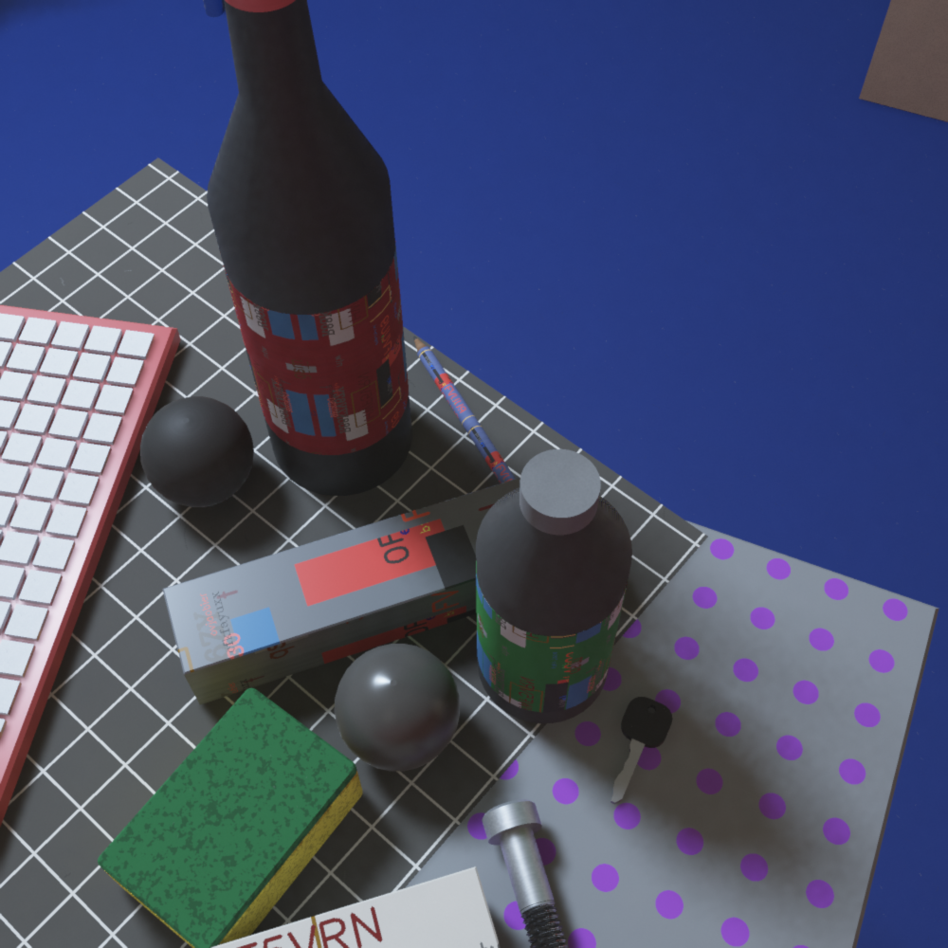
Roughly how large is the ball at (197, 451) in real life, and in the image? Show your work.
Actual span ≈ 5.5 cm
Edges: (140, 451), (253, 451)
Apparent span = 253 − 140 = 113 px
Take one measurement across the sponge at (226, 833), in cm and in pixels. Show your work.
Actual span ≈ 9.7 cm
Edges: (156, 917), (313, 733)
Apparent span = √((313 − 156)² + (917 − 733)²) = 242 px
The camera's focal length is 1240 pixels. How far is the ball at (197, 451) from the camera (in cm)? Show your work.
Depth = focal length × actual span ÷ apparent span = 1240 × 5.5 ÷ 113 = 60.4 cm
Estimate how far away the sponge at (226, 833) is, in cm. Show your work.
Depth = focal length × actual span ÷ apparent span = 1240 × 9.7 ÷ 242 = 49.7 cm
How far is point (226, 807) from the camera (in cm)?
52.7
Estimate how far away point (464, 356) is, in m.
1.544
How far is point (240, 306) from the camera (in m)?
0.542
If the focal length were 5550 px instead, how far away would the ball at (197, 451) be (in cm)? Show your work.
Depth = focal length × actual span ÷ apparent span = 5550 × 5.5 ÷ 113 = 270.1 cm
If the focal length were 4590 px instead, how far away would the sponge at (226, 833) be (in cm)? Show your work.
Depth = focal length × actual span ÷ apparent span = 4590 × 9.7 ÷ 242 = 184.0 cm
